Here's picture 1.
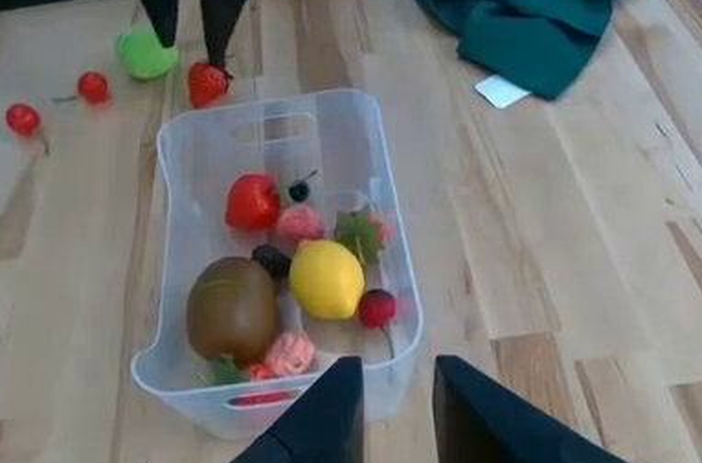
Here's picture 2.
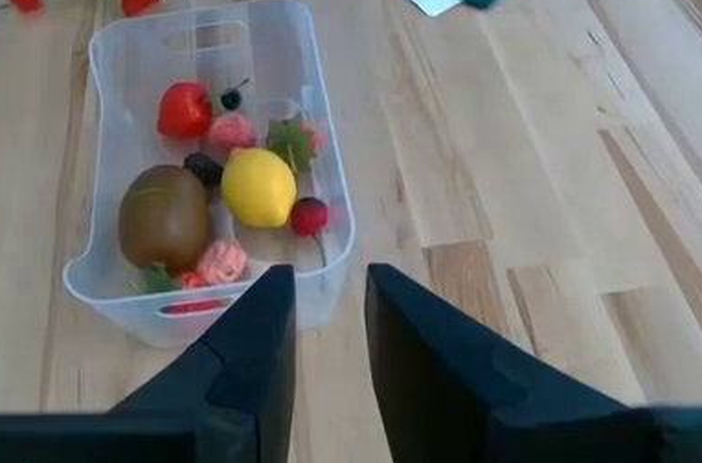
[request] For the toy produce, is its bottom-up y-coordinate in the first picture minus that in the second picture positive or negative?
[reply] Negative
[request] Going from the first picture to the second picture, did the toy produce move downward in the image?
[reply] No
